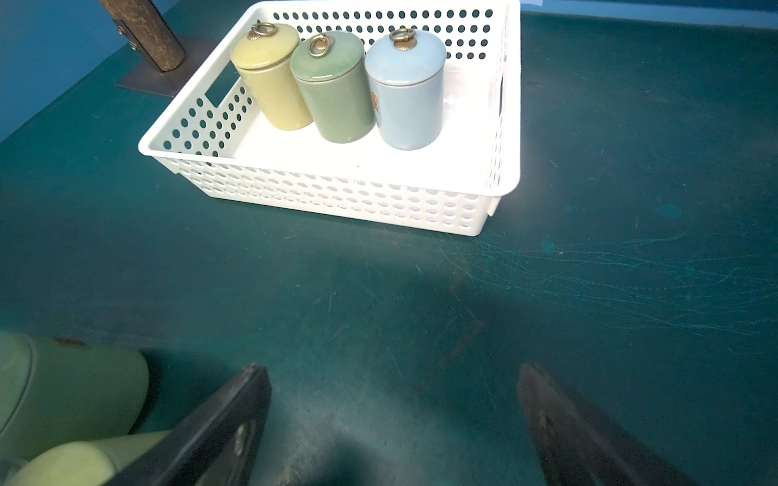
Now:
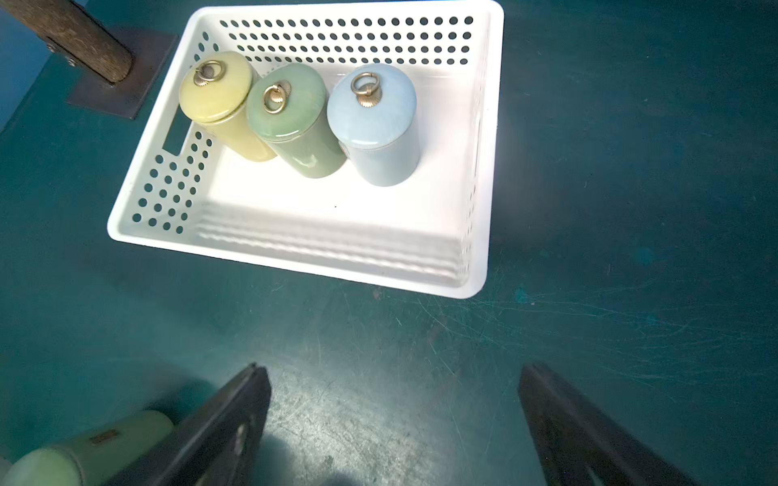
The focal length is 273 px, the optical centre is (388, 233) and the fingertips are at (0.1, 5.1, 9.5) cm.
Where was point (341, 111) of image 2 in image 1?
[379, 55]
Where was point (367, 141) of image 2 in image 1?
[400, 80]
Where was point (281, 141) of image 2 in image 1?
[319, 82]
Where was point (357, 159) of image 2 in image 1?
[387, 105]
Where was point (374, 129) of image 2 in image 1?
[408, 67]
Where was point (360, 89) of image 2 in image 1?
[398, 35]
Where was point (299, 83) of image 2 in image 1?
[342, 38]
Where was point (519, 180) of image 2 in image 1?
[537, 148]
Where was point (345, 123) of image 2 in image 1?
[381, 64]
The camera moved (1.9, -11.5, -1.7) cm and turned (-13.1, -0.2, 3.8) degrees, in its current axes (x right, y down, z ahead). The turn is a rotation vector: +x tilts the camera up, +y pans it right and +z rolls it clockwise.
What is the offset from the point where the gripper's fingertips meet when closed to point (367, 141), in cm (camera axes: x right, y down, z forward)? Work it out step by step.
Same point in image 1: (400, 80)
Lens distortion: small
Corrected for the turn = (400, 80) rotated by (13.1, 0.2, -3.8) degrees = (389, -17)
Disparity in y = -17 − 141 = -158 px
Pixels from centre = -17 − 233 = -250 px
Depth = (focal length × move down − pixels from centre × move ahead) / disparity = (273 × (-11.5) − (-250) × (-1.7)) / (-158) = (-3139.5 − 425) / (-158) = -3564.5 / (-158) = 22.6 cm
Right of the camera ≈ -1.7 cm
Down from the camera ≈ -7.0 cm
From the fingertips = (right, down, depth) − fingertips = (-1.7, -7.0, 22.6) − (0.1, 5.1, 9.5) = (-1.8, -12.1, 13.1) cm
Between the fingers? no
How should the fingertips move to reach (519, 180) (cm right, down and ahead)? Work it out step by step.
Same point in image 1: (537, 148)
Lens distortion: small
Corrected for the turn = (537, 148) rotated by (13.1, 0.2, -3.8) degrees = (546, 61)
Disparity in y = 61 − 180 = -119 px
Pixels from centre = 61 − 233 = -172 px
Depth = (focal length × move down − pixels from centre × move ahead) / disparity = (273 × (-11.5) − (-172) × (-1.7)) / (-119) = (-3139.5 − 292.4) / (-119) = -3431.9 / (-119) = 28.8 cm
Right of the camera ≈ 13.9 cm
Down from the camera ≈ -5.1 cm
From the fingertips = (right, down, depth) − fingertips = (13.9, -5.1, 28.8) − (0.1, 5.1, 9.5) = (13.8, -10.2, 19.3) cm
Between the fingers? no
